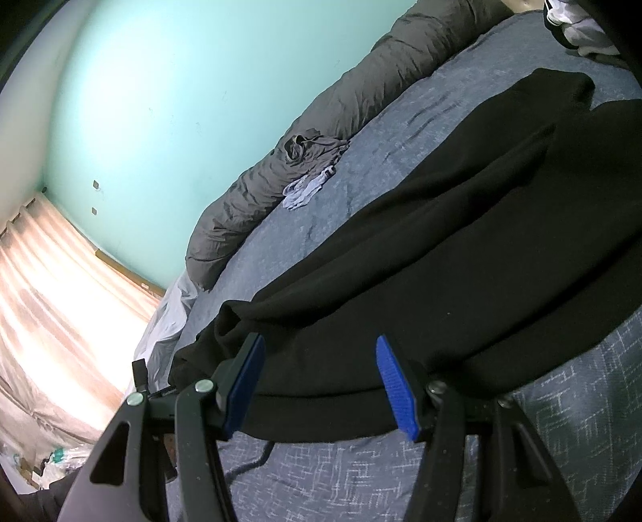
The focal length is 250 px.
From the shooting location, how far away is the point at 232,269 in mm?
893

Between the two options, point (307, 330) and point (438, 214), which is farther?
point (307, 330)

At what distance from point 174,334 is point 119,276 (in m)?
1.167

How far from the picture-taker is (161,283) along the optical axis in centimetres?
177.7

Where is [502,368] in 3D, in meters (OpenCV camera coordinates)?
(0.097, 0.051, 0.098)

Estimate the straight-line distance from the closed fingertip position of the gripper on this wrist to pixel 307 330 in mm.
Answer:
105

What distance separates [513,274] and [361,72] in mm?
807

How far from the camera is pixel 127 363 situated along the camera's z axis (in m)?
1.331

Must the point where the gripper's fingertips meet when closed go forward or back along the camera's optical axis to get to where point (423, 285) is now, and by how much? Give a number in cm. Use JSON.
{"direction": "forward", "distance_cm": 3.0}

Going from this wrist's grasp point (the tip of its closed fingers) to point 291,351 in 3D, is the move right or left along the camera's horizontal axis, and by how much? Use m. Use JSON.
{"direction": "left", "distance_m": 0.029}

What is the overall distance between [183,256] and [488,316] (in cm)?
179.3

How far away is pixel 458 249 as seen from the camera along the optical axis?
0.149 m

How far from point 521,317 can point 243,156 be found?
126.5cm

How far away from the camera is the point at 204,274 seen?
1004mm

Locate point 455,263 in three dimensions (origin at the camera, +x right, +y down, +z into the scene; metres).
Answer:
(0.089, -0.007, 0.147)

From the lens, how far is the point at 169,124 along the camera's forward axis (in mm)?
956

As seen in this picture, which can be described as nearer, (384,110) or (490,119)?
(490,119)

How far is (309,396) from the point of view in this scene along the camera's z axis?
0.195m

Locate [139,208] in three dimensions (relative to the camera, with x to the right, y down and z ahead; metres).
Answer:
(-1.233, -0.449, 1.305)

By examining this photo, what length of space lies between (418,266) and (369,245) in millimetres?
52

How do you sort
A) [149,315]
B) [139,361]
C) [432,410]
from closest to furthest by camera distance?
[432,410] < [139,361] < [149,315]

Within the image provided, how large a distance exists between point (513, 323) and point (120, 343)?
83.63 inches

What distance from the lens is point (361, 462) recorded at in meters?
0.141

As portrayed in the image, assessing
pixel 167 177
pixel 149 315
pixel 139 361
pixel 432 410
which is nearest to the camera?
pixel 432 410

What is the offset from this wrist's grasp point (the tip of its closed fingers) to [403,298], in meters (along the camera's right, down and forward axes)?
(0.058, -0.019, 0.040)

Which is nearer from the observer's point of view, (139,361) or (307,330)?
(307,330)

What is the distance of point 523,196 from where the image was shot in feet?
0.408
